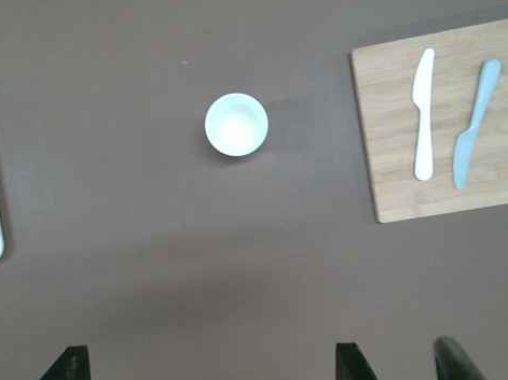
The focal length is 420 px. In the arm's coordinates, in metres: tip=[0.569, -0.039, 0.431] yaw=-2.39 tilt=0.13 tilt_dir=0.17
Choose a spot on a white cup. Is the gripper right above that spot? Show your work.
White cup: at (235, 124)
Spot straight below the gripper: (262, 226)
Error right in the image ≈ -0.033 m
Error up in the image ≈ 0.142 m
Image right, in the arm's axes = (cos(yaw), sin(yaw)) = (cos(-2.39), sin(-2.39)) = (-0.731, -0.683)
Image up, in the arm's axes = (-sin(yaw), cos(yaw)) = (0.683, -0.731)
Move = error right × image right + error up × image up = -0.033 × (-0.731, -0.683) + 0.142 × (0.683, -0.731) = (0.121, -0.081) m
Goal = tip + move = (0.569, -0.039) + (0.121, -0.081) = (0.690, -0.120) m
Distance to move = √(0.121² + (-0.081)²) = 0.146 m
Lined up (within 0.02 m)? 0.146 ≥ 0.02, so no
